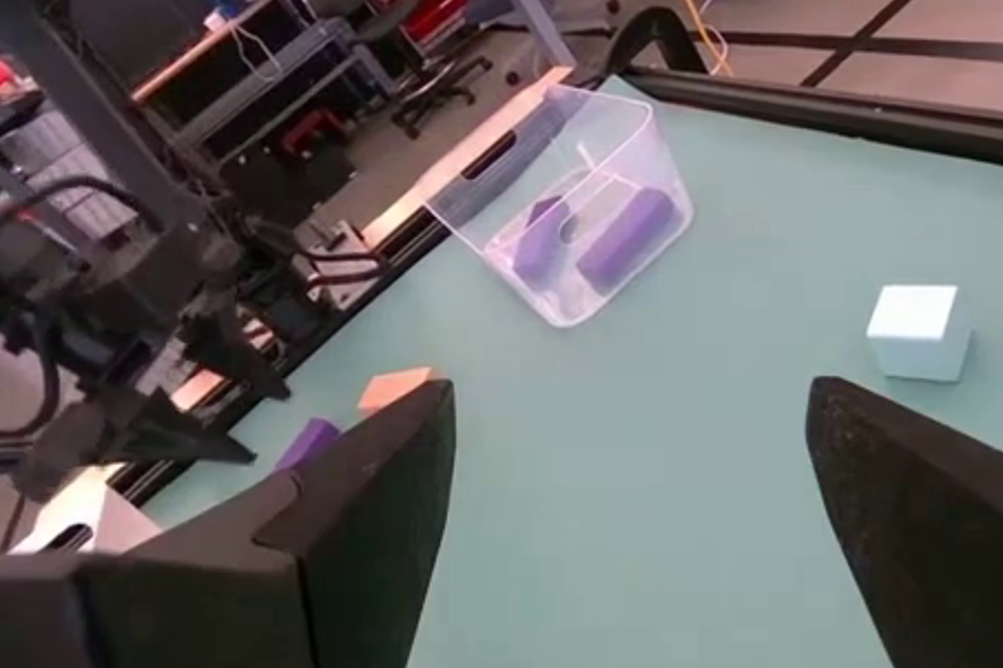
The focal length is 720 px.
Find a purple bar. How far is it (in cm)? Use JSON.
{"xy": [612, 257], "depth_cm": 45.2}
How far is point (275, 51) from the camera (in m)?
3.61
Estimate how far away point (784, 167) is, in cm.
45.9
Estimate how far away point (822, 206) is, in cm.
41.3
